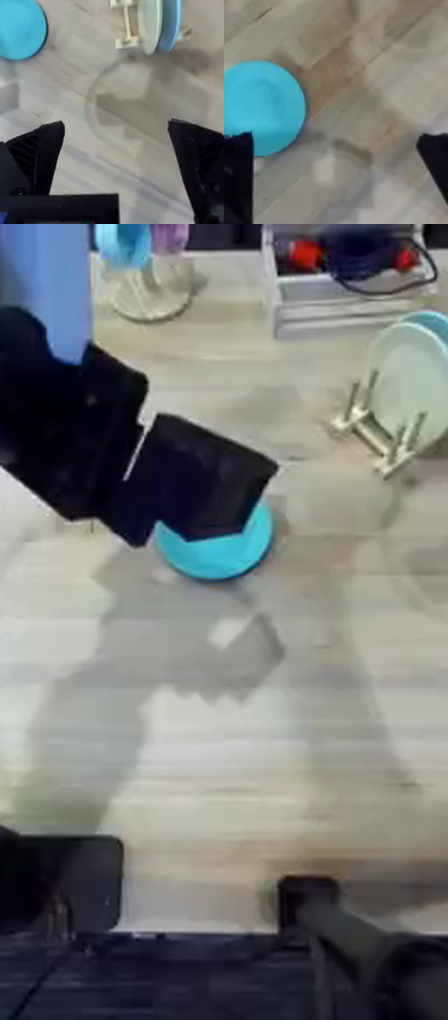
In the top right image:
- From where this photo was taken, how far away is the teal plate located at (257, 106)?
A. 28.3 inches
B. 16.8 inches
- B
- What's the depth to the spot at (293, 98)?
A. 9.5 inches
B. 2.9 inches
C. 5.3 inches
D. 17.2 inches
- D
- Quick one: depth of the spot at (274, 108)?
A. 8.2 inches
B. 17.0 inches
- B
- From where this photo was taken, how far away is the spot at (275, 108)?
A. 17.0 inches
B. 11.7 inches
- A
